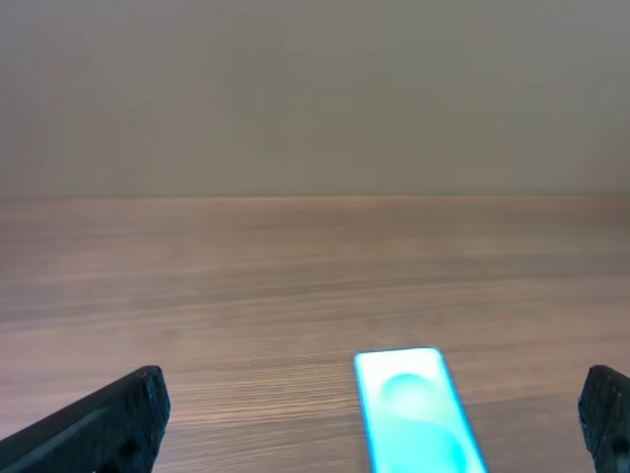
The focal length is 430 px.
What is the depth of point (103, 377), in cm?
31.1
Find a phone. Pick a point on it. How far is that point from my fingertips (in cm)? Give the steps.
Where the fingertips would meet: at (373, 388), depth ≈ 9.5 cm
Phone: at (421, 440), depth ≈ 27.5 cm
Forward = object depth − fingertip depth = 27.5 − 9.5 = 18.0 cm
Right of the fingertips ≈ 3.0 cm
Down from the fingertips ≈ 9.8 cm
Total distance = √(forward² + right² + down²) = √(18.0² + 3.0² + 9.8²) = 20.7 cm
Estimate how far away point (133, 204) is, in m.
0.561
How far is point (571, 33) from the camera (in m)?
0.577
